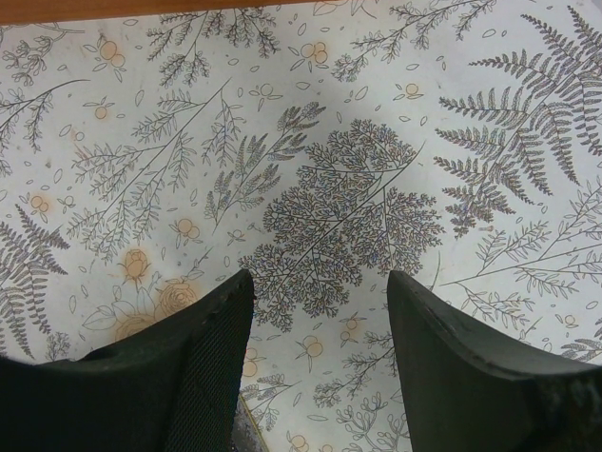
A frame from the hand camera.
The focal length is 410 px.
What's the range from the camera to the spot at column 378, row 246 in cm? Format: JSON
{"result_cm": 26.9}

In this picture, how far from the camera is the spot at column 299, row 361 in cm? Format: JSON
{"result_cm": 27.9}

Estimate the real-world distance between the spot at column 563, row 129 and the spot at column 378, row 246. I need it in cm. Format: JSON
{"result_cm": 13.8}

What's the range from the camera to the spot at column 478, row 265 in cm? Format: JSON
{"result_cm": 26.0}

What's the camera's distance to the spot at column 451, row 211 in cm? Format: JSON
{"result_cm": 26.2}

Work out how far the spot at column 514, row 155 is from the camera's viewpoint. I need it in cm. Format: JSON
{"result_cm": 25.5}

